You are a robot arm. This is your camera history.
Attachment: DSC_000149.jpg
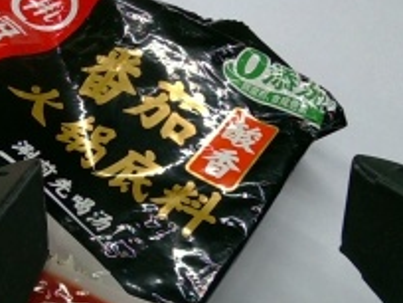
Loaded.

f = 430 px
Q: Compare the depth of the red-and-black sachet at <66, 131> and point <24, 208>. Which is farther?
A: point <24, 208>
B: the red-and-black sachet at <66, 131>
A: B: the red-and-black sachet at <66, 131>
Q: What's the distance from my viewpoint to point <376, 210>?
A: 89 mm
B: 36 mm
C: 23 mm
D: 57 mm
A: A: 89 mm
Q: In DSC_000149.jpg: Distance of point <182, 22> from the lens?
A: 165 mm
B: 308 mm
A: A: 165 mm
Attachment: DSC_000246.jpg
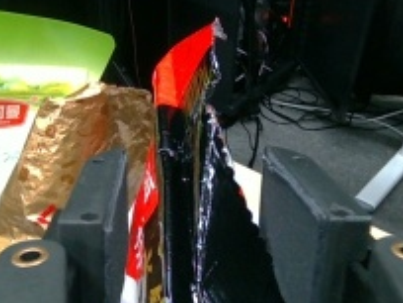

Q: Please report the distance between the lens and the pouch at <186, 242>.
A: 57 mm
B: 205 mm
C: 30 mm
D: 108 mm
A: D: 108 mm
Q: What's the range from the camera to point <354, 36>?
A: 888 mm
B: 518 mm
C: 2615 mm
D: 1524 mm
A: D: 1524 mm
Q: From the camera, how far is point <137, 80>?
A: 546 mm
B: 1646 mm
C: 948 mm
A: B: 1646 mm
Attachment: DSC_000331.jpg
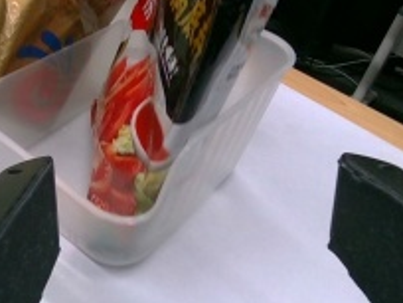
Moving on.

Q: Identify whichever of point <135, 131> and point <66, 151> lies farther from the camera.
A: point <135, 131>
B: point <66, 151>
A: B: point <66, 151>
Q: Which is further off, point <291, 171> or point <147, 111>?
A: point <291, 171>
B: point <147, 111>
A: A: point <291, 171>
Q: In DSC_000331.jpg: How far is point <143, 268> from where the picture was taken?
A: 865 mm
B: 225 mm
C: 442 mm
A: B: 225 mm
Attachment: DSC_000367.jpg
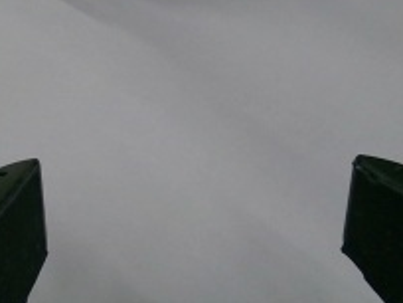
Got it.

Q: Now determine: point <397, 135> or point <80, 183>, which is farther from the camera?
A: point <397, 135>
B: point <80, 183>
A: A: point <397, 135>
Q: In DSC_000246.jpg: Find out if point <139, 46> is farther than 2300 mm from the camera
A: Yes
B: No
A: B: No
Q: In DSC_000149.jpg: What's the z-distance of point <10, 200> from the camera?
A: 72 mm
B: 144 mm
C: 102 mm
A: A: 72 mm
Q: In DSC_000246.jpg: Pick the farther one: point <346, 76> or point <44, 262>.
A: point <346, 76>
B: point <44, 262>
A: A: point <346, 76>
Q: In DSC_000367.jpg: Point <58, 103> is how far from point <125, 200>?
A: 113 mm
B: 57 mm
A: B: 57 mm
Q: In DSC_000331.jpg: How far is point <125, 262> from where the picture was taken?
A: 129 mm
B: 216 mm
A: B: 216 mm
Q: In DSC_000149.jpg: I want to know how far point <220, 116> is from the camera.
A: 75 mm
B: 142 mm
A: B: 142 mm
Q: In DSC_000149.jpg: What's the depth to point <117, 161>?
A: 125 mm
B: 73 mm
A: A: 125 mm
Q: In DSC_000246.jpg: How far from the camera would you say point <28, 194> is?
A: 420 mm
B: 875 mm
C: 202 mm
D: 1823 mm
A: C: 202 mm
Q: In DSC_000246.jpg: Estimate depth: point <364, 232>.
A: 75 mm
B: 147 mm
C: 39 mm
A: A: 75 mm
